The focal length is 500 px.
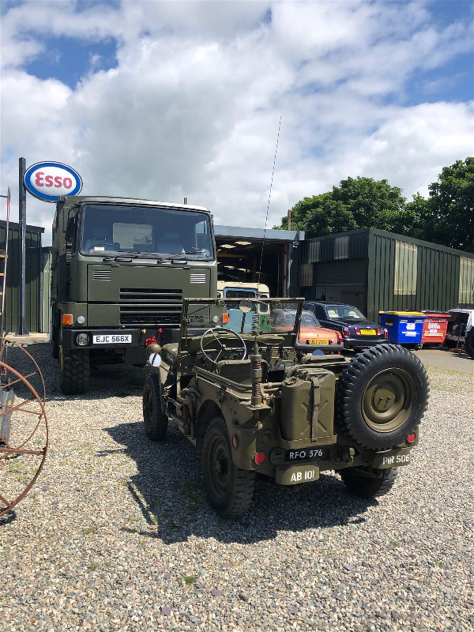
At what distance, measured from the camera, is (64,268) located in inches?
311

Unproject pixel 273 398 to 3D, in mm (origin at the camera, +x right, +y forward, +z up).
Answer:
(256, 3514, -584)

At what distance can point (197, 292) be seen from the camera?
25.8 ft

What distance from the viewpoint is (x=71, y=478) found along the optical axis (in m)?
4.51

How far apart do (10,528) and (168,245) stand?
5063 mm

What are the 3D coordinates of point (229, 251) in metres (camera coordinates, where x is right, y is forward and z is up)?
(-0.34, 23.56, 3.04)

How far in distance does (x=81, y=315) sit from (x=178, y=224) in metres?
2.08

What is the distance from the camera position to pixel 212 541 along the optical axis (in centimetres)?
349

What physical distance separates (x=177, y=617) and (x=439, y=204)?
101ft

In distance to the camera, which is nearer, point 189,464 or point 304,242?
point 189,464

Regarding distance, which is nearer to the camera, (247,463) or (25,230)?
(247,463)

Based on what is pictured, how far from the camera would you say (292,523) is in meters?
3.81

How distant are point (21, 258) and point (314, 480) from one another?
15056 millimetres

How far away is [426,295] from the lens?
20.0 meters

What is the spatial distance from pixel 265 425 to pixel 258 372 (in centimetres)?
38

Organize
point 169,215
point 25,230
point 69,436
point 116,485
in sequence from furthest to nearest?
point 25,230 > point 169,215 > point 69,436 > point 116,485

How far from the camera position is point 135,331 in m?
7.52

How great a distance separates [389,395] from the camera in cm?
375

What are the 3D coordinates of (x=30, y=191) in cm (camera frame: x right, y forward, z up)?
(-644, 1551, 387)

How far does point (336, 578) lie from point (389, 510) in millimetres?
1204

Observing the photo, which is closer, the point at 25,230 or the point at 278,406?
the point at 278,406

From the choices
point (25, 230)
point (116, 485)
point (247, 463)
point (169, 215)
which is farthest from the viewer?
point (25, 230)

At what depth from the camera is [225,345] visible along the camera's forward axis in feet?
17.0
